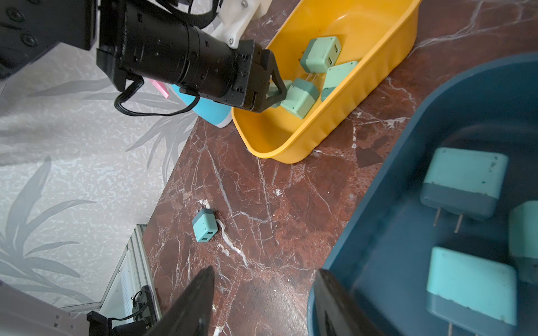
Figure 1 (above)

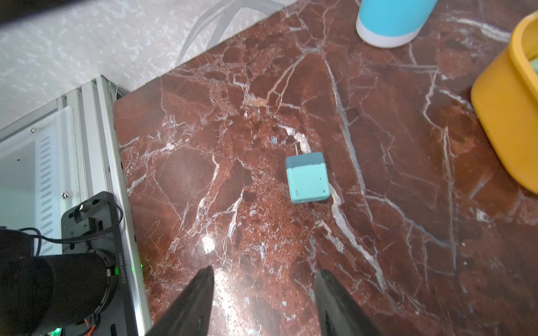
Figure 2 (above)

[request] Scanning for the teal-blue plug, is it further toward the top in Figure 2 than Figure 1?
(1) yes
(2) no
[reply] 1
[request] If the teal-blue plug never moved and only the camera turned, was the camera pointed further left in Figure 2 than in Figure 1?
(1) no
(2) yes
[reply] 2
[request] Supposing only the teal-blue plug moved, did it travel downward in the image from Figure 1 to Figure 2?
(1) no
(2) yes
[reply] 1
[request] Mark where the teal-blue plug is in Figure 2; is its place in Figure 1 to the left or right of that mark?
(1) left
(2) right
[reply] 1
